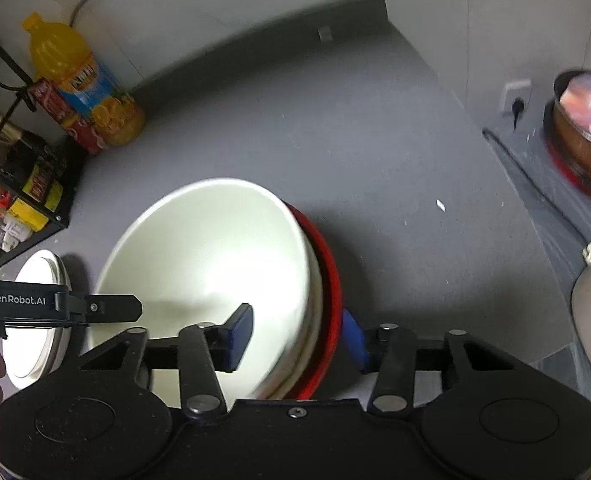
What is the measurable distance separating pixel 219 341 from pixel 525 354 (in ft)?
0.76

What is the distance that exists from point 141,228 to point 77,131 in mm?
393

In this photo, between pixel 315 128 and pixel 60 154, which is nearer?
pixel 315 128

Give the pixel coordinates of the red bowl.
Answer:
(334, 295)

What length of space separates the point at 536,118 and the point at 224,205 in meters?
0.86

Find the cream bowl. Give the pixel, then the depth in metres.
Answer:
(212, 261), 0.199 metres

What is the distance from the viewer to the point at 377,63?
35.3 centimetres

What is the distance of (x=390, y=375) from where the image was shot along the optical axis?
6.7 centimetres

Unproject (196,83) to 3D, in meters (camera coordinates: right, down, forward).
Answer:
(-0.163, -0.254, 0.452)

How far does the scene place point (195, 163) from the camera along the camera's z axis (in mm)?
371

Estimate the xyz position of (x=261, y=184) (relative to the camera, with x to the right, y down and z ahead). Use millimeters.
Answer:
(-35, -58, 324)

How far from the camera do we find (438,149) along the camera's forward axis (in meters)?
0.28

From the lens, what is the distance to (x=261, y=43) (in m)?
0.41

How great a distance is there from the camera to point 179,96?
45.3cm

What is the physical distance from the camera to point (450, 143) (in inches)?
10.96

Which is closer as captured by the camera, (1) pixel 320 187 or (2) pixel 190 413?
(2) pixel 190 413

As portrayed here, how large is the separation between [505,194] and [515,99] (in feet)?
1.77

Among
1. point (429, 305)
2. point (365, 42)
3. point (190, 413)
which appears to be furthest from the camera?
point (365, 42)

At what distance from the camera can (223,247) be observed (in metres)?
0.19
